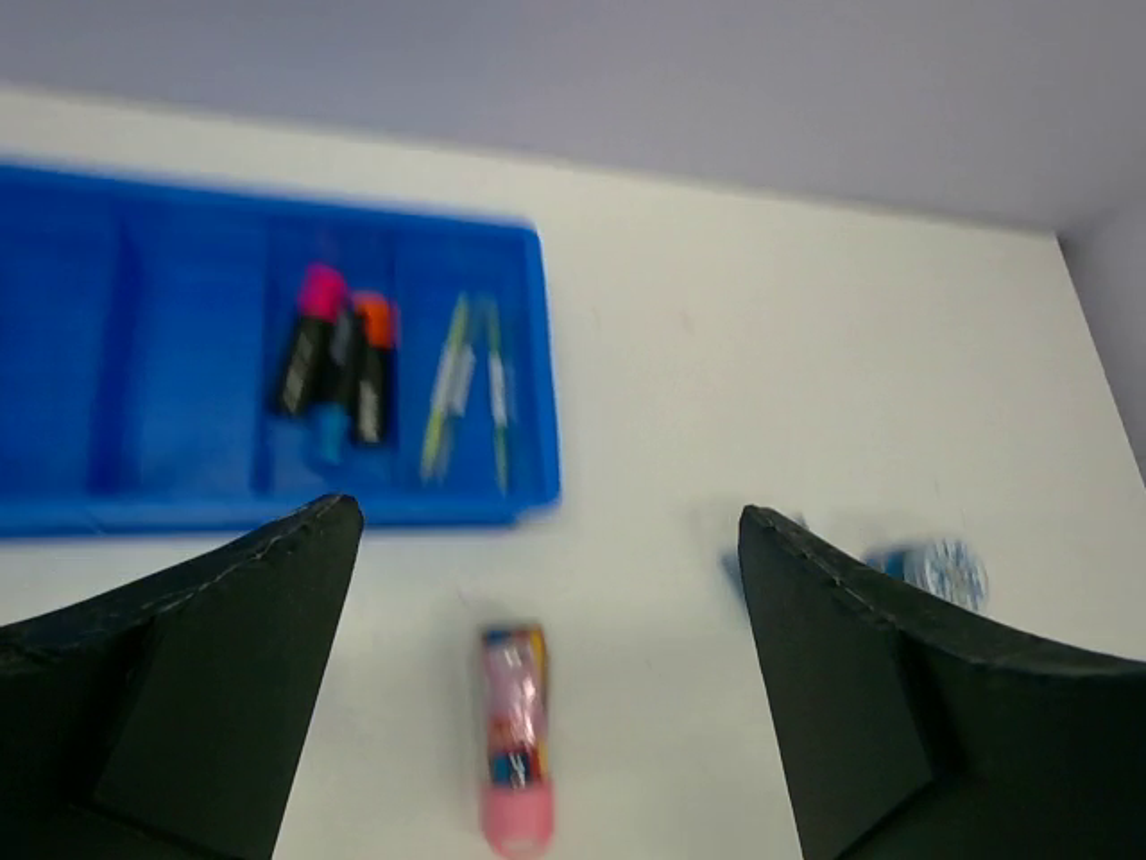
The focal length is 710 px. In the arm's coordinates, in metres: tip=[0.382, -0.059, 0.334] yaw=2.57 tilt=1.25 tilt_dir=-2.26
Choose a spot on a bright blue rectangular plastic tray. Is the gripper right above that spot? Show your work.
Bright blue rectangular plastic tray: at (149, 296)
Going straight down, the gripper lands at: (384, 632)
Offset right in the picture ≈ -0.171 m
Offset up in the picture ≈ 0.203 m
Picture right, in the arm's axes = (cos(yaw), sin(yaw)) = (cos(2.57), sin(2.57)) = (-0.841, 0.541)
Picture up, in the arm's axes = (-sin(yaw), cos(yaw)) = (-0.541, -0.841)
Move = offset right × picture right + offset up × picture up = -0.171 × (-0.841, 0.541) + 0.203 × (-0.541, -0.841) = (0.034, -0.263) m
Target = tip + move = (0.382, -0.059) + (0.034, -0.263) = (0.416, -0.322) m
Length of the move = √(0.034² + (-0.263)²) = 0.265 m
Lined up (within 0.02 m)? 0.265 ≥ 0.02, so no
